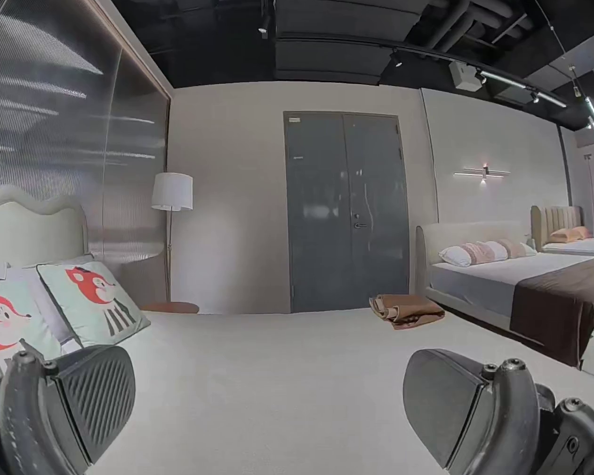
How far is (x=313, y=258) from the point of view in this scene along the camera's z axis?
117.12 inches

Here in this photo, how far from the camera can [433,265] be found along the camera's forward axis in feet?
9.163

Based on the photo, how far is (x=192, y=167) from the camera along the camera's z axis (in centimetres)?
281.6

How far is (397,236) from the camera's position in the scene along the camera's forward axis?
120.78 inches

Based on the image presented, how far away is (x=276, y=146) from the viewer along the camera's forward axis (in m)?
2.906

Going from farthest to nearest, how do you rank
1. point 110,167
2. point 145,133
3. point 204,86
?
point 204,86 > point 145,133 > point 110,167

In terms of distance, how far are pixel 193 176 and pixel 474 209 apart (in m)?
3.611

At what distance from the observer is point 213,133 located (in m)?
2.839

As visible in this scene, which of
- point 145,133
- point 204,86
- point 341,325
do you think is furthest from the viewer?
point 204,86

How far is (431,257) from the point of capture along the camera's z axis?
284.0 cm

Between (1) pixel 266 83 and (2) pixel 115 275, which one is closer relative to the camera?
(2) pixel 115 275

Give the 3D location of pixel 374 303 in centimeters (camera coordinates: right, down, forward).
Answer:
(40.3, 33.8, 132.3)

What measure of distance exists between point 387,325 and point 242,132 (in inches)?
101.89

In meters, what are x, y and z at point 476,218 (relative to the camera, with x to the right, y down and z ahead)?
(2.443, -0.222, 3.143)

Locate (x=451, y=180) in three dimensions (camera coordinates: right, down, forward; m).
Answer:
(2.030, -0.712, 3.106)

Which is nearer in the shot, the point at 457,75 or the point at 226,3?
the point at 226,3

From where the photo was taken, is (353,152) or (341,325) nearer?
(341,325)

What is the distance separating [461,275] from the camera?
7.388ft

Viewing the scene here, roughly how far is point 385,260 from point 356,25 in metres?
2.535

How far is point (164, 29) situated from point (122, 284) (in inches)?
130.19

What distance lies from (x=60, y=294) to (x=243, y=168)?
2.401 meters

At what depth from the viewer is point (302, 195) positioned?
9.671 ft

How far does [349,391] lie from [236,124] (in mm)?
2935
